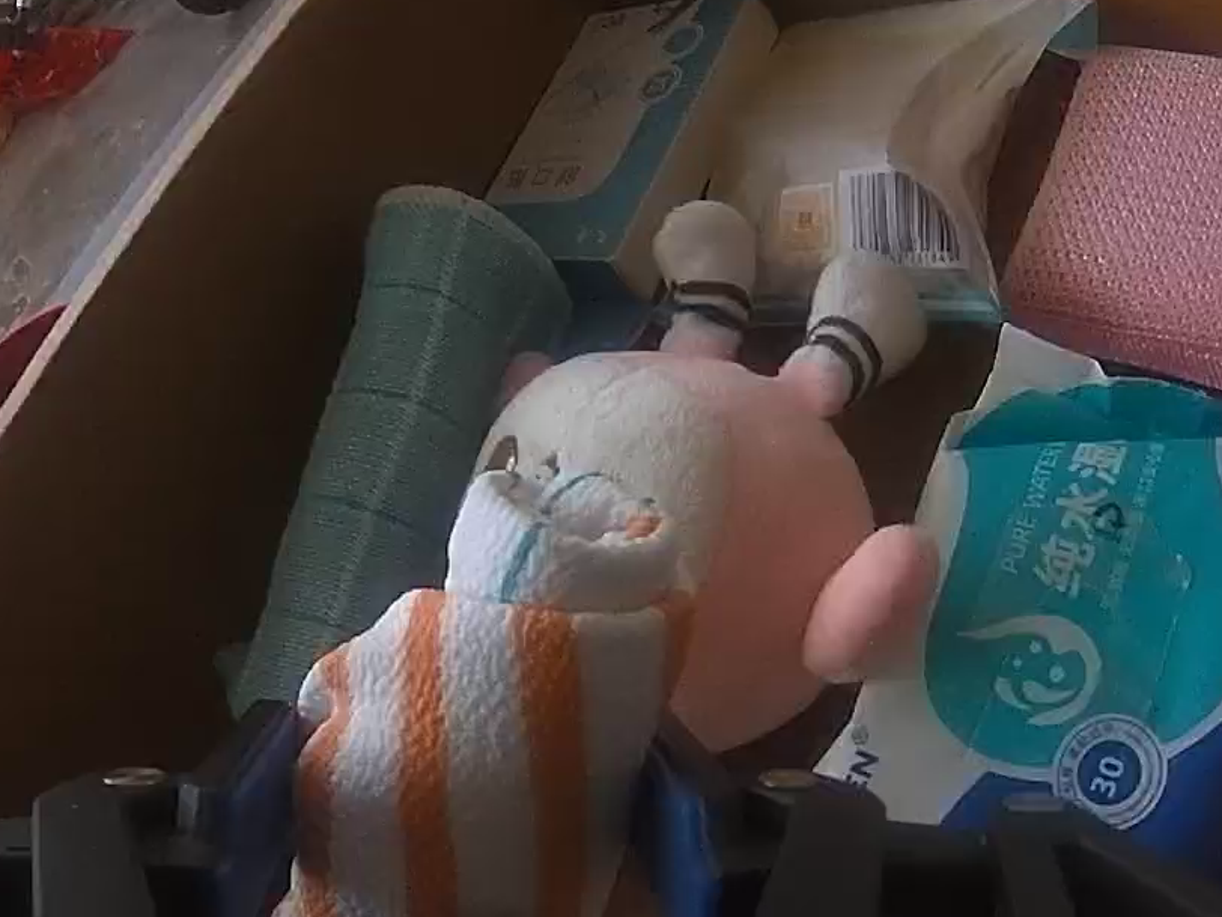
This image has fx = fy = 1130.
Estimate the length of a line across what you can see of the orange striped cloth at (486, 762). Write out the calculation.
Actual span ≈ 3.8 cm
Edge pixels: (298, 704), (629, 806)
Span in the image = sqrt((629 - 298)^2 + (806 - 704)^2) = 346 px
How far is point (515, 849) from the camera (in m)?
0.110
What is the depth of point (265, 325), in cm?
30.8
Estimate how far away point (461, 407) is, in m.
0.275
